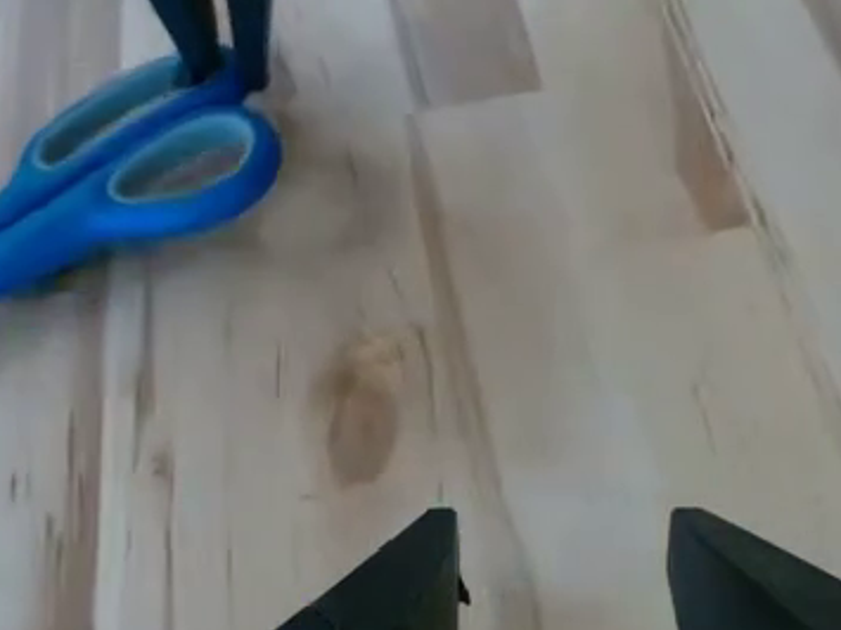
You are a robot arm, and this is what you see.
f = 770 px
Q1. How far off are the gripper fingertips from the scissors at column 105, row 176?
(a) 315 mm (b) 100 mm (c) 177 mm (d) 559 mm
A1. (c)

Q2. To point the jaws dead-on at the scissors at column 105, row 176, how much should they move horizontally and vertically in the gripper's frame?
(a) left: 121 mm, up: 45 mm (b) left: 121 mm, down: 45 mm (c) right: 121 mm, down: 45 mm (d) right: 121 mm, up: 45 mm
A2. (a)

